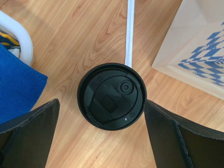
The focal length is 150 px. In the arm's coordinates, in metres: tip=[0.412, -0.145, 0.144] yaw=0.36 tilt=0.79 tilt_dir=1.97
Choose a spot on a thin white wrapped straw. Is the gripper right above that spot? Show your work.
Thin white wrapped straw: at (130, 31)
Going straight down, the gripper lands at: (102, 98)
Error right in the image ≈ 0.044 m
Error up in the image ≈ 0.104 m
Image right, in the arm's axes = (cos(yaw), sin(yaw)) = (cos(0.36), sin(0.36)) = (0.936, 0.352)
Image up, in the arm's axes = (-sin(yaw), cos(yaw)) = (-0.352, 0.936)
Move = error right * image right + error up * image up = 0.044 * (0.936, 0.352) + 0.104 * (-0.352, 0.936) = (0.005, 0.113) m
Target = tip + move = (0.412, -0.145) + (0.005, 0.113) = (0.417, -0.032) m
Length of the move = sqrt(0.005^2 + 0.113^2) = 0.113 m
Lined up (within 0.02 m)? 0.113 >= 0.02, so no
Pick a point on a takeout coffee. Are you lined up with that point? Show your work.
Takeout coffee: at (112, 96)
Going straight down, the gripper lands at: (102, 98)
Error right in the image ≈ 0.011 m
Error up in the image ≈ 0.002 m
Image right, in the arm's axes = (cos(yaw), sin(yaw)) = (cos(0.36), sin(0.36)) = (0.936, 0.352)
Image up, in the arm's axes = (-sin(yaw), cos(yaw)) = (-0.352, 0.936)
Move = error right * image right + error up * image up = 0.011 * (0.936, 0.352) + 0.002 * (-0.352, 0.936) = (0.010, 0.006) m
Target = tip + move = (0.412, -0.145) + (0.010, 0.006) = (0.422, -0.139) m
Length of the move = sqrt(0.010^2 + 0.006^2) = 0.012 m
Lined up (within 0.02 m)? 0.012 < 0.02, so yes
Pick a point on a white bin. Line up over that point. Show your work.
White bin: at (19, 33)
Going straight down, the gripper lands at: (102, 98)
Error right in the image ≈ -0.096 m
Error up in the image ≈ 0.074 m
Image right, in the arm's axes = (cos(yaw), sin(yaw)) = (cos(0.36), sin(0.36)) = (0.936, 0.352)
Image up, in the arm's axes = (-sin(yaw), cos(yaw)) = (-0.352, 0.936)
Move = error right * image right + error up * image up = -0.096 * (0.936, 0.352) + 0.074 * (-0.352, 0.936) = (-0.116, 0.035) m
Target = tip + move = (0.412, -0.145) + (-0.116, 0.035) = (0.296, -0.110) m
Length of the move = sqrt((-0.116)^2 + 0.035^2) = 0.121 m
Lined up to begin with (within 0.02 m)? 0.121 >= 0.02, so no
